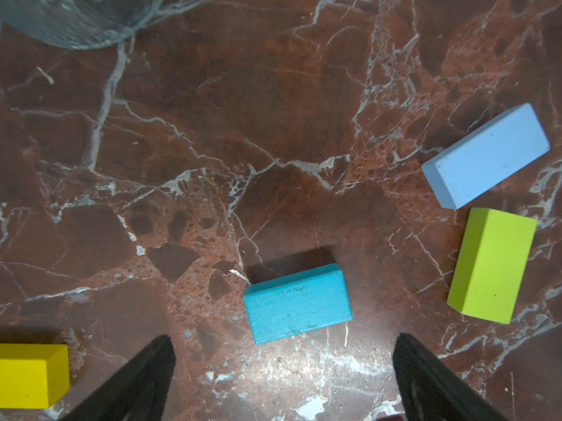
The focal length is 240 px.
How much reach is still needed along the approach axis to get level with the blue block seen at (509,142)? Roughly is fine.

That'd be 7 cm.

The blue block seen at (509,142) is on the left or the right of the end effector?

Right for the blue block seen at (509,142).

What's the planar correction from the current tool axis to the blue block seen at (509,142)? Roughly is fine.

Go 13 cm right and 6 cm up.

